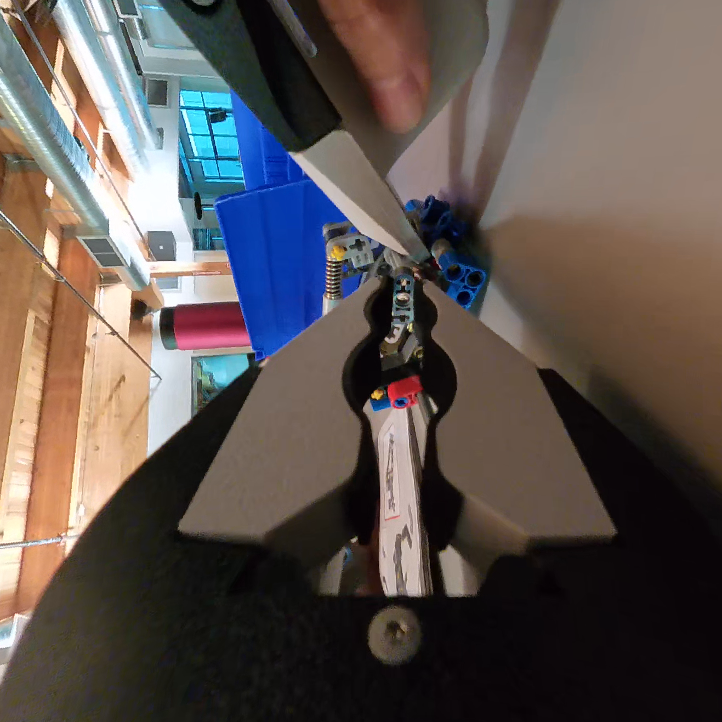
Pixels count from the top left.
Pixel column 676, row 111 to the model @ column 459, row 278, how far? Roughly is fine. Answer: 0.08 metres
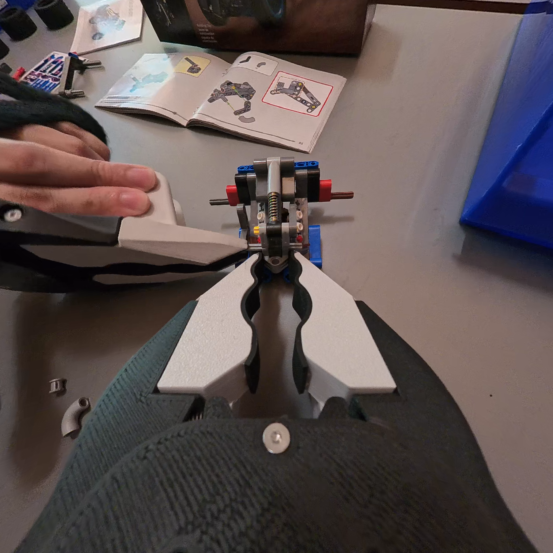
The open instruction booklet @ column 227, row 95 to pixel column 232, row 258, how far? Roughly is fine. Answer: 0.19 metres
